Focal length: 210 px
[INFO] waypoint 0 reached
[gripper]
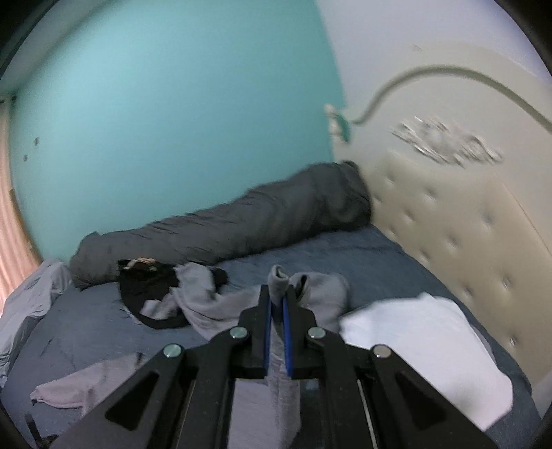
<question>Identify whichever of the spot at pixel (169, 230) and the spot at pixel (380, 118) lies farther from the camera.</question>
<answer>spot at pixel (169, 230)</answer>
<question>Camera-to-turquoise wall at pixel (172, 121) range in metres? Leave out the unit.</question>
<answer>0.922</answer>
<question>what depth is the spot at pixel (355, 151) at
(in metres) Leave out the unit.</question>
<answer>0.826</answer>
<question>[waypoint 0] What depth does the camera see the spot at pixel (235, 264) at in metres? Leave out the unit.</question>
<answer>0.857</answer>
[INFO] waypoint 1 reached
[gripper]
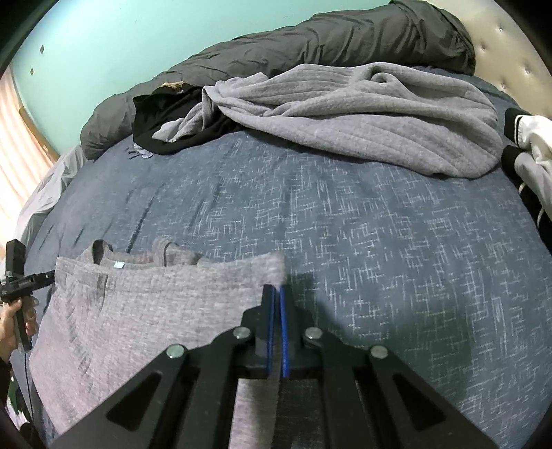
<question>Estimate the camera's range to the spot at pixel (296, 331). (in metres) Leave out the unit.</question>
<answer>0.081</answer>
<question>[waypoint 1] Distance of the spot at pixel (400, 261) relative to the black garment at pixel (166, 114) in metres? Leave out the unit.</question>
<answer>0.673</answer>
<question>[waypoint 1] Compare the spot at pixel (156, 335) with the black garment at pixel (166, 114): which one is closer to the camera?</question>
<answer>spot at pixel (156, 335)</answer>
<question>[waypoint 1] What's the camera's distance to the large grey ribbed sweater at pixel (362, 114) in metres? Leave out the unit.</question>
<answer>0.198</answer>
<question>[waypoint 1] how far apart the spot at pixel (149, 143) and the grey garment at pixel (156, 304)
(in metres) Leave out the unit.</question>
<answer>0.477</answer>
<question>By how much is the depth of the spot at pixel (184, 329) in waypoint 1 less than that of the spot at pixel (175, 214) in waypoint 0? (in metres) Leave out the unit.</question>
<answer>0.975</answer>
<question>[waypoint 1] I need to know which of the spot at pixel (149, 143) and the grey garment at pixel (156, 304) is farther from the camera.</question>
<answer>spot at pixel (149, 143)</answer>
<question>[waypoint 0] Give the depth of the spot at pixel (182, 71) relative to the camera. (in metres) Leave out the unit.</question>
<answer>0.811</answer>
